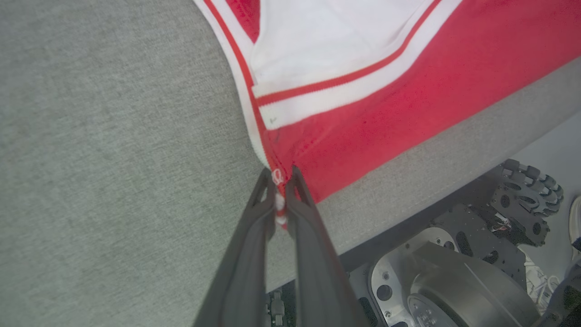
**Question:** Depth reading at the spot at 250,184 (m)?
**Answer:** About 0.132 m.

**Question:** Range to the spot at 144,170 (m)?
**Answer:** About 0.118 m.

**Question:** distance the spot at 152,315 and the spot at 144,170
Use m.
**Answer:** About 0.090 m.

**Question:** How far is the spot at 152,315 from where the picture was taken (m)?
**Answer:** About 0.129 m.

